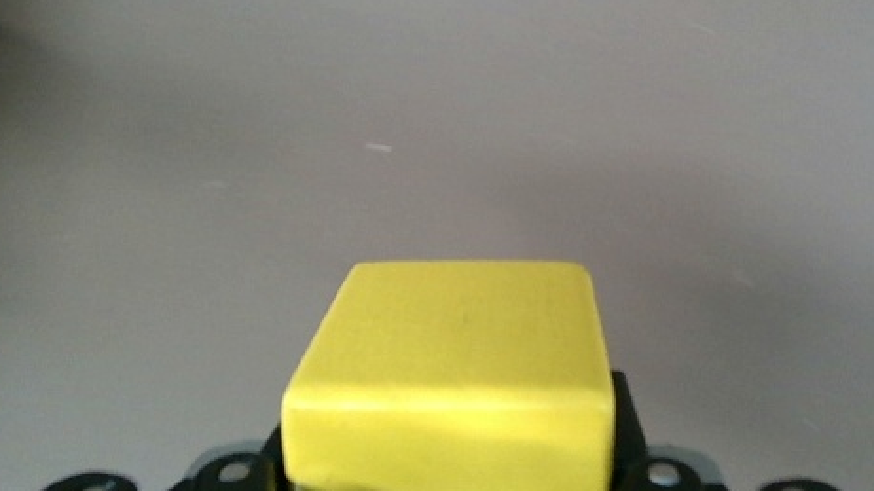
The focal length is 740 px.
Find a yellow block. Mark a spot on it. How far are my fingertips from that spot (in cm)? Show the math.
Where the fingertips would meet: at (474, 410), depth: about 16.4 cm
Yellow block: at (448, 406), depth: about 11.0 cm
Forward = object depth - fingertip depth = 11.0 - 16.4 = -5.4 cm
Right of the fingertips: about 0.0 cm
Down from the fingertips: about -2.0 cm
Straight-line distance = sqrt(forward^2 + right^2 + down^2) = sqrt((-5.4)^2 + 0.0^2 + (-2.0)^2) = 5.8 cm
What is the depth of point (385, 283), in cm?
14.6
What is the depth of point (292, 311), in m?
0.45
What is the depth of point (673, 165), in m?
0.41
